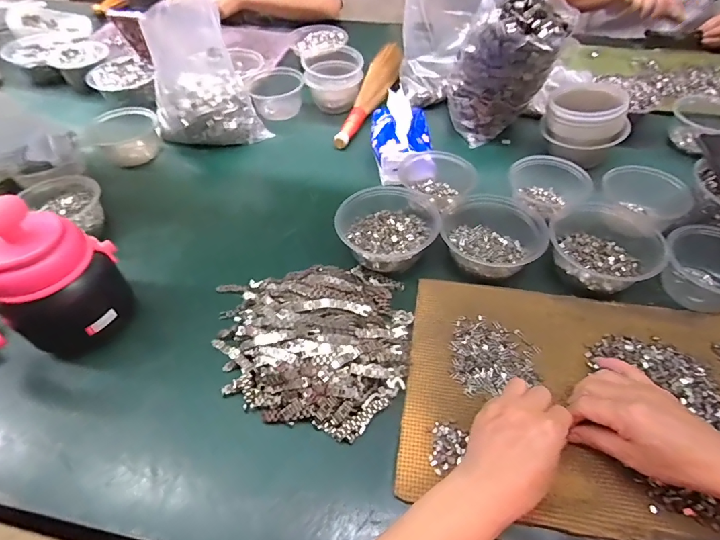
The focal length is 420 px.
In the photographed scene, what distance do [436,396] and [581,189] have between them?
392 millimetres

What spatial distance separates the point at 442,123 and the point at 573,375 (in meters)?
0.587

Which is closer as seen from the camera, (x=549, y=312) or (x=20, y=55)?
(x=549, y=312)

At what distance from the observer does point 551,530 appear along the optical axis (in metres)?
0.359

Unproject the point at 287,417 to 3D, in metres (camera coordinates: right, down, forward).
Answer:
(-0.075, 0.152, 0.435)

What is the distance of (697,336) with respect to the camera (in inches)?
18.43

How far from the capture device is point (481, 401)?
1.413ft

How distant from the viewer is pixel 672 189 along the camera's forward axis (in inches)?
23.11

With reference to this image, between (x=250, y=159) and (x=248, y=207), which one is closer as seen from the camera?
(x=248, y=207)

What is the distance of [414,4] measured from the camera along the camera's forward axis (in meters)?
0.784

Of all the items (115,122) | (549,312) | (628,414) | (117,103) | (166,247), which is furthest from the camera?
(117,103)

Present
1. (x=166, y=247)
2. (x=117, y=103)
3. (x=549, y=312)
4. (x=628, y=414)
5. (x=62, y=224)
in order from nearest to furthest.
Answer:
(x=628, y=414), (x=62, y=224), (x=549, y=312), (x=166, y=247), (x=117, y=103)

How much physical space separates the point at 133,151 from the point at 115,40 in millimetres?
521

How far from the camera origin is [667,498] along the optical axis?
366 millimetres

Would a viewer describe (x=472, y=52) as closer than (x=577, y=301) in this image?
No

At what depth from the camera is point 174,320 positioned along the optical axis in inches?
22.85

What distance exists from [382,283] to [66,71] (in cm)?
84.6

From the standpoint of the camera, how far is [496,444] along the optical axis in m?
0.334

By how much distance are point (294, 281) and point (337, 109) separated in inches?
18.38

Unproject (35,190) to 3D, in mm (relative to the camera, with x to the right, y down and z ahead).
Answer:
(-478, -117, 634)

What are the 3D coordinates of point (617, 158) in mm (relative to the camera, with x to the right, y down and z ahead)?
(444, -191, 710)

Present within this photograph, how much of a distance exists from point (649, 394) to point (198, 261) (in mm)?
569

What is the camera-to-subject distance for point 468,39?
26.84 inches
